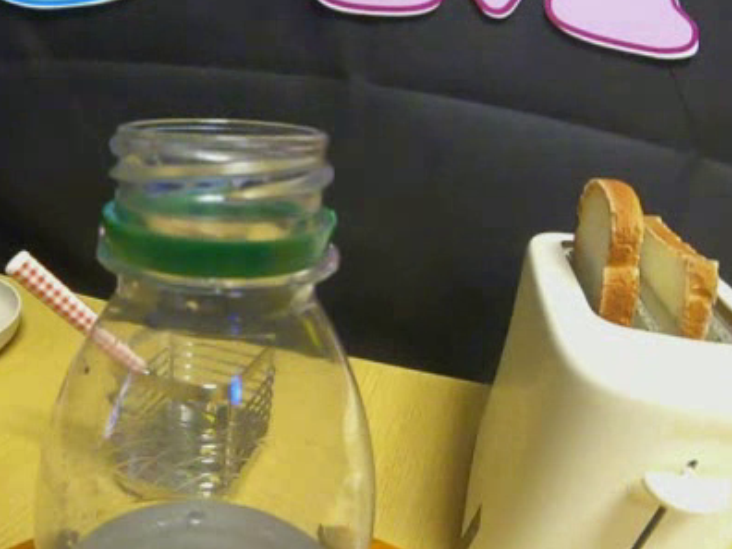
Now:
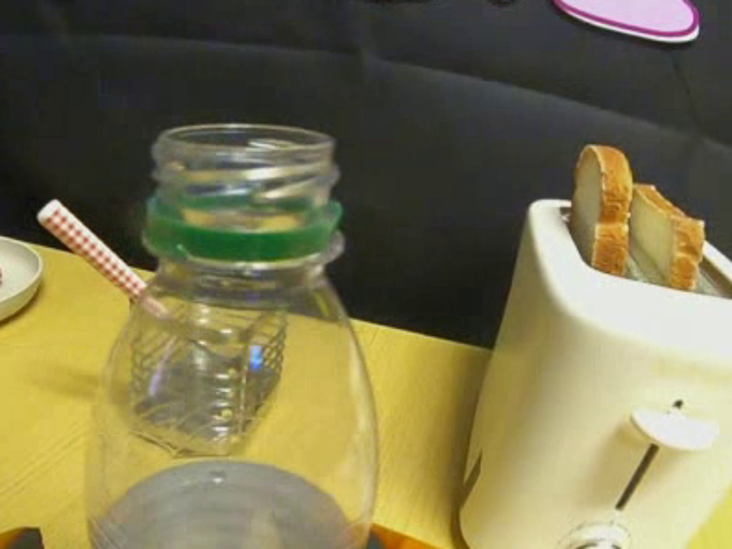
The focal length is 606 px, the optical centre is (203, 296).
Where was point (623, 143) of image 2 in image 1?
[627, 171]
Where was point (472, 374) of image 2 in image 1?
[470, 415]
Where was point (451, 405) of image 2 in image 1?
[450, 450]
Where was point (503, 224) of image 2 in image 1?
[504, 257]
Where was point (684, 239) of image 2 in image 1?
[698, 281]
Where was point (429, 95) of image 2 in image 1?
[420, 120]
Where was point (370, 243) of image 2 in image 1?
[367, 275]
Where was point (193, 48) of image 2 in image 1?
[174, 74]
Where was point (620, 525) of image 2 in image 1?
out of view
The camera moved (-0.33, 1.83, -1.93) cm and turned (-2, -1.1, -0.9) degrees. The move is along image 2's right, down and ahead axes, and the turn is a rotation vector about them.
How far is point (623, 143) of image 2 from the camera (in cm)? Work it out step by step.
Match in image 1: (627, 171)
Lens distortion: too large to triangulate
Depth by eye ≈ 43.3 cm
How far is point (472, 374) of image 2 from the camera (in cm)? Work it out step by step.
Match in image 1: (470, 415)
Lens distortion: too large to triangulate
Depth by eye ≈ 42.0 cm
